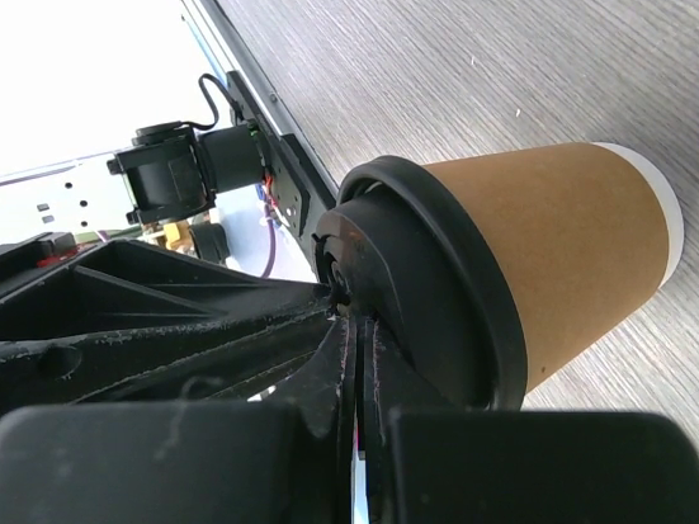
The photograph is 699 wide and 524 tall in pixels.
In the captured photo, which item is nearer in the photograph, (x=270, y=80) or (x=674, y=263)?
(x=674, y=263)

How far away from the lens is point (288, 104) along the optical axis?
445mm

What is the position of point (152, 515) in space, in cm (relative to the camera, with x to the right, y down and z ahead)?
(-1.2, 1.5, 3.0)

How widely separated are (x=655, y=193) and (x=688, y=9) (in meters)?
0.052

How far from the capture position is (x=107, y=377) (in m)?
0.126

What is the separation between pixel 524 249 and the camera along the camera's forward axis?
0.396 feet

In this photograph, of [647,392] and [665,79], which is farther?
[647,392]

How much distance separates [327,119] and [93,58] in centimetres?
49.4

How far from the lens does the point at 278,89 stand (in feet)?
1.494

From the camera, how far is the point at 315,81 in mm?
379

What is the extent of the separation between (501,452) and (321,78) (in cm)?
36.8

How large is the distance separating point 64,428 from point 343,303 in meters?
0.121

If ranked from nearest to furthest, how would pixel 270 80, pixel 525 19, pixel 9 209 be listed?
pixel 525 19 < pixel 9 209 < pixel 270 80

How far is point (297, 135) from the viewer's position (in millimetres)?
455

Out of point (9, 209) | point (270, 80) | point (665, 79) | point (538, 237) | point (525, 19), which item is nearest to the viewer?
point (538, 237)

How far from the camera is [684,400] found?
0.575 feet

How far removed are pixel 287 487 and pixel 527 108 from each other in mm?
198

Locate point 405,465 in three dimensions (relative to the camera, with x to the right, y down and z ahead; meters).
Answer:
(0.004, 0.013, 0.031)

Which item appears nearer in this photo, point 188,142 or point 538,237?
point 538,237

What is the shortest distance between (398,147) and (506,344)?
0.208 metres

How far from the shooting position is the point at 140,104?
0.785 metres

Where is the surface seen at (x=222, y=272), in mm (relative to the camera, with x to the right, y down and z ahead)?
(-43, 4, 172)

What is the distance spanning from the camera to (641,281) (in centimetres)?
14.7
